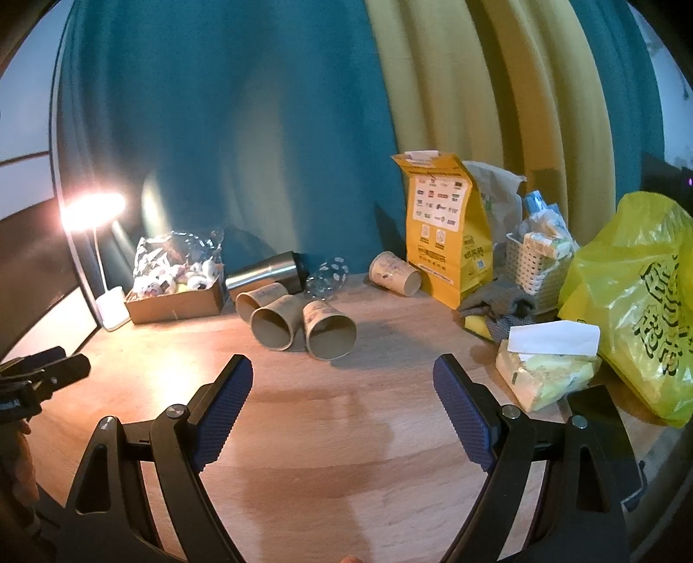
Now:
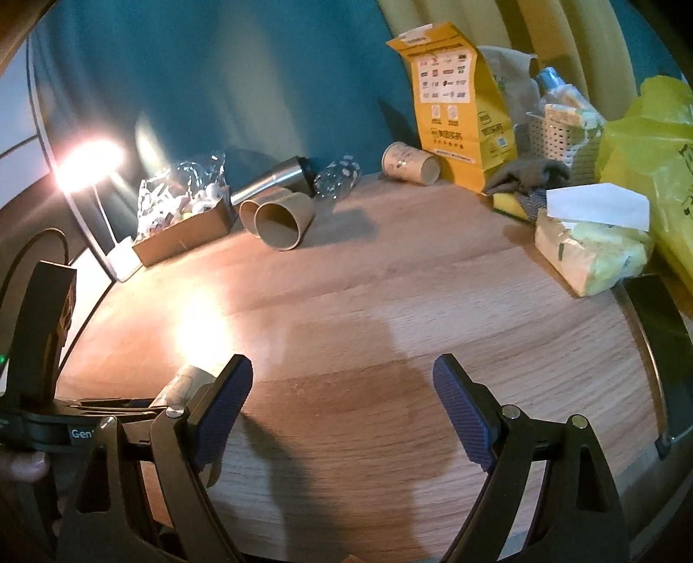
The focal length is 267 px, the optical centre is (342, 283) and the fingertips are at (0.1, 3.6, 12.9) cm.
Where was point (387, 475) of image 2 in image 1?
[365, 543]
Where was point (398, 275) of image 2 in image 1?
[380, 388]
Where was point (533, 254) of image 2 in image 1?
[493, 374]
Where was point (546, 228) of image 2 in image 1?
[506, 356]
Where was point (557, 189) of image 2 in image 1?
[520, 325]
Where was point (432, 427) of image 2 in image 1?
[404, 509]
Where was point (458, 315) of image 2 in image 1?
[428, 426]
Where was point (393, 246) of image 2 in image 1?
[376, 359]
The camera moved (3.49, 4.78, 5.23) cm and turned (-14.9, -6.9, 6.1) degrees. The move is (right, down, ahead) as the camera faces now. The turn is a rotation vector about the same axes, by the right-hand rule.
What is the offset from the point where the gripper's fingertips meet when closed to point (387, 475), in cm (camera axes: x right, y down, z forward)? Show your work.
Match in image 1: (365, 543)
Lens distortion: too large to triangulate
Depth ~ 13.3 cm
Right of the camera ~ 2.8 cm
Down from the camera ~ 11.9 cm
From the fingertips = (right, down, depth) - fingertips = (2.8, 11.9, 13.3) - (0.1, 3.6, 12.9) = (2.7, 8.3, 0.4) cm
Between the fingers? no
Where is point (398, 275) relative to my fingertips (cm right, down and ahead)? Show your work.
Match in image 1: (380, 388)
Lens distortion: too large to triangulate
Depth ~ 26.9 cm
Right of the camera = (x - centre x) * depth / focal length = (398 - 342) * 26.9 / 267 = 5.6 cm
Down from the camera = (y - centre y) * depth / focal length = (275 - 283) * 26.9 / 267 = -0.8 cm
From the fingertips = (right, down, depth) - fingertips = (5.6, -0.8, 26.9) - (0.1, 3.6, 12.9) = (5.5, -4.4, 14.0) cm
Between the fingers? no
